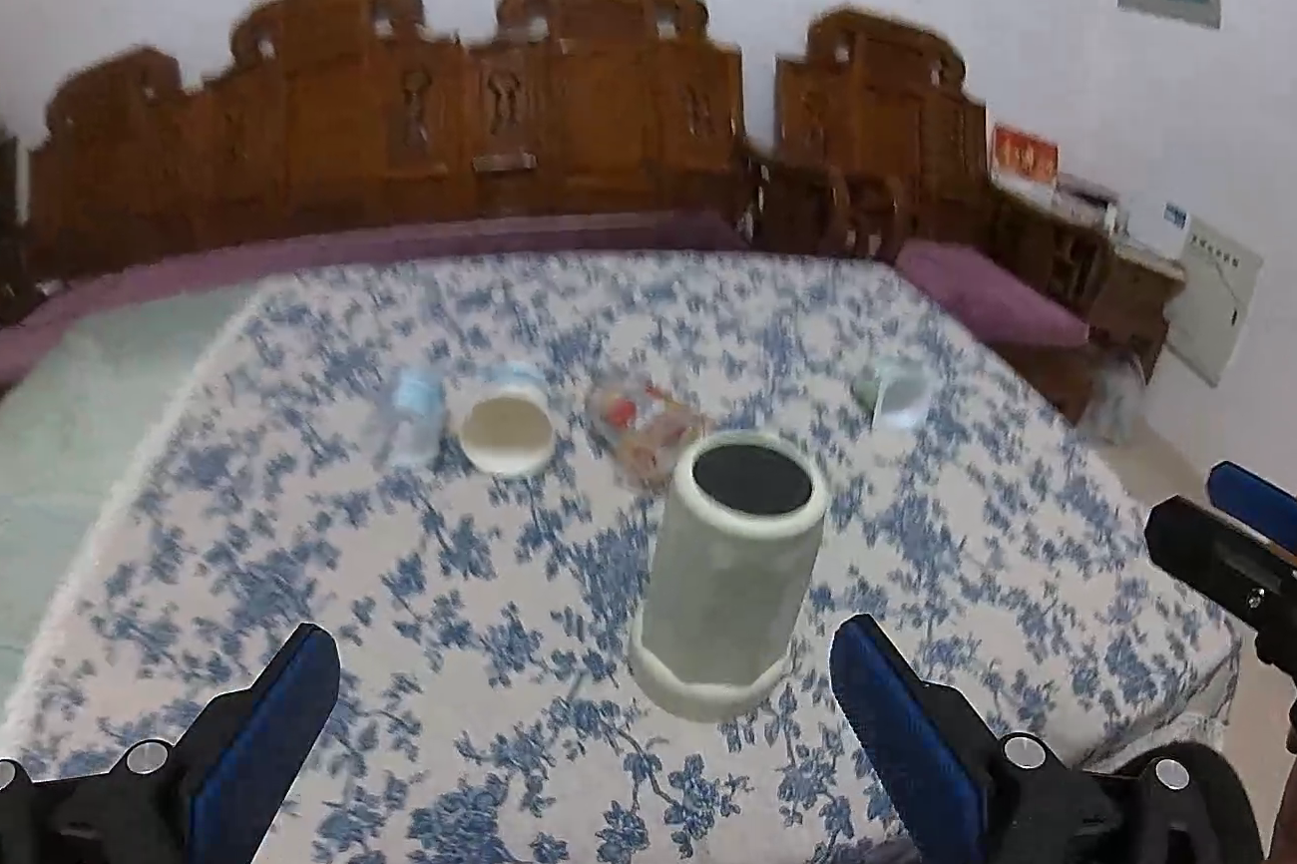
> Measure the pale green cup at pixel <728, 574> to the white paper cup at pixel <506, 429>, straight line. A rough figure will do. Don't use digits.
twenty-five centimetres
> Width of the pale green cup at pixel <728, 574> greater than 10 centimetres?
no
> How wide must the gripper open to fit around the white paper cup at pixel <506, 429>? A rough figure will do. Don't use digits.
eight centimetres
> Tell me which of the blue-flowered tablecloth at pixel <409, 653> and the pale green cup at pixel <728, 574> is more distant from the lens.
the blue-flowered tablecloth
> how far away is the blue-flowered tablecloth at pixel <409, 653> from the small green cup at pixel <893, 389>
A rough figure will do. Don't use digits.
forty-five centimetres
